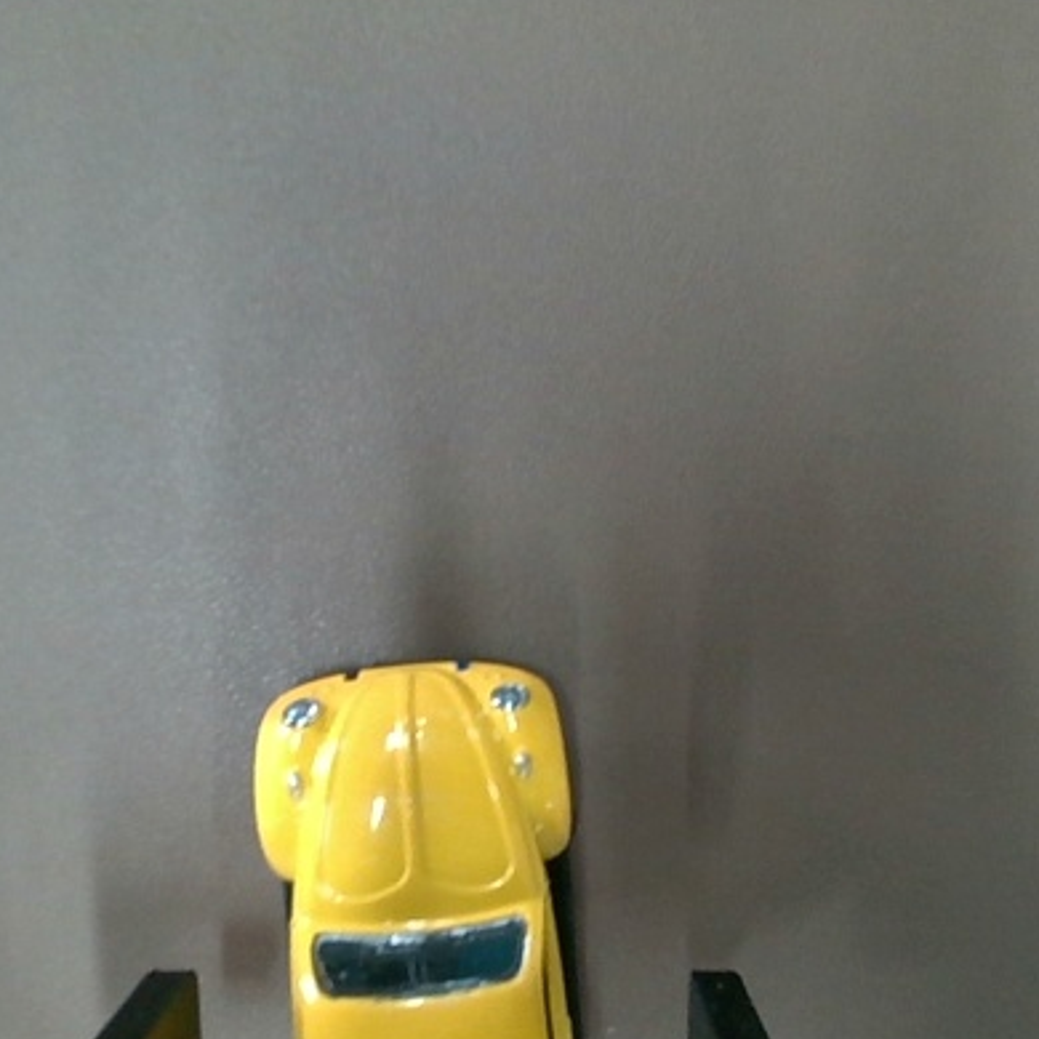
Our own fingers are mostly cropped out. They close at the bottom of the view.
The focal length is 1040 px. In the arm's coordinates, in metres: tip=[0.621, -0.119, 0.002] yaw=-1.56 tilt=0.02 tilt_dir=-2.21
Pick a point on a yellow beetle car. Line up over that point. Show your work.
Yellow beetle car: at (424, 992)
Going straight down, the gripper lands at: (444, 1006)
Gap right in the image ~ -0.002 m
Gap up in the image ~ 0.015 m
Image right, in the arm's axes = (cos(yaw), sin(yaw)) = (cos(-1.56), sin(-1.56)) = (0.011, -1.000)
Image up, in the arm's axes = (-sin(yaw), cos(yaw)) = (1.000, 0.011)
Move = gap right * image right + gap up * image up = -0.002 * (0.011, -1.000) + 0.015 * (1.000, 0.011) = (0.015, 0.002) m
New position = tip + move = (0.621, -0.119) + (0.015, 0.002) = (0.636, -0.117) m
Length of the move = sqrt(0.015**2 + 0.002**2) = 0.015 m
Lined up to begin with (within 0.02 m)? 0.015 < 0.02, so yes
